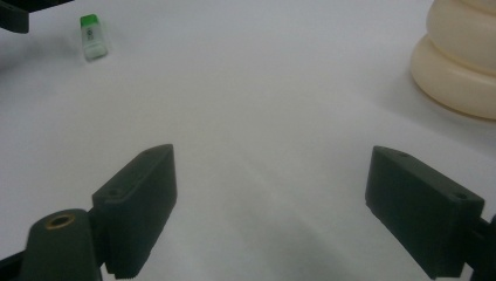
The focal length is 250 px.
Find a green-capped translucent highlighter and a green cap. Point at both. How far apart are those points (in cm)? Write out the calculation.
Green-capped translucent highlighter: at (94, 43), depth ≈ 30.4 cm
Green cap: at (88, 20), depth ≈ 34.4 cm
Difference in the image plane ≈ 5.7 cm
Depth difference = 34.4 - 30.4 = 4.0 cm
Straight-line distance = √(difference in the image plane² + depth difference²) = √(5.7² + 4.0²) = 7.0 cm
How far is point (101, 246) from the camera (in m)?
0.063
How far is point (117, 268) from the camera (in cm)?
6.7
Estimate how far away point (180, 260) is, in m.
0.134
